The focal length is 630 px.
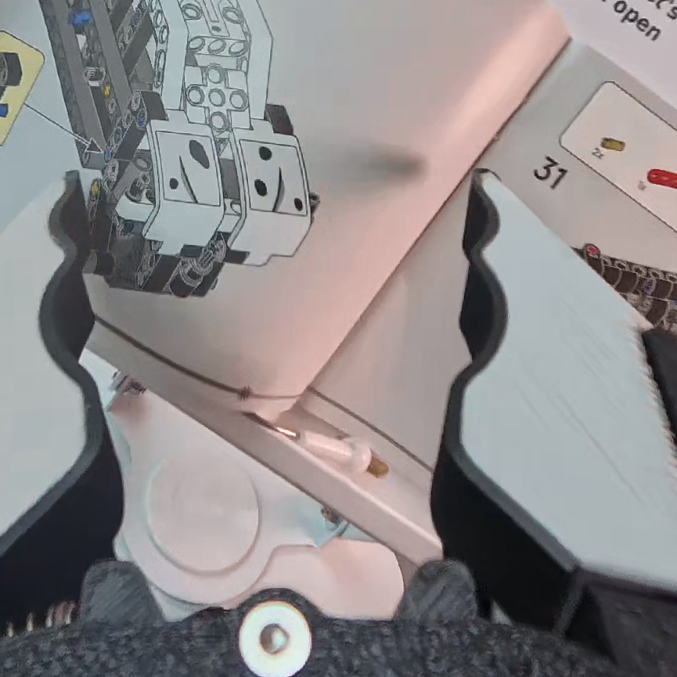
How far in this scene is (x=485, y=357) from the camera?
91 millimetres

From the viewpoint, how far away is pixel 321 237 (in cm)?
16.2

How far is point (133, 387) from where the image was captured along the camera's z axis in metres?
0.327

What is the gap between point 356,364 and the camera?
0.604ft

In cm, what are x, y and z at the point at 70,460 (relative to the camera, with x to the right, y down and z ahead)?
(-3.0, 1.3, 7.1)

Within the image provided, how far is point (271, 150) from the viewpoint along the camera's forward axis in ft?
0.495

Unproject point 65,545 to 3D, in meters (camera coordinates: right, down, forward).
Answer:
(-0.030, 0.021, 0.070)

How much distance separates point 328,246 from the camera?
16.3cm

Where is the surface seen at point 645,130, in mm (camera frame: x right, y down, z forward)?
(78, -56, 165)

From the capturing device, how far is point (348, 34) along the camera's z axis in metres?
0.143

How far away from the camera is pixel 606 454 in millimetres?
78

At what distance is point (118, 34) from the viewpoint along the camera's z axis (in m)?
0.143
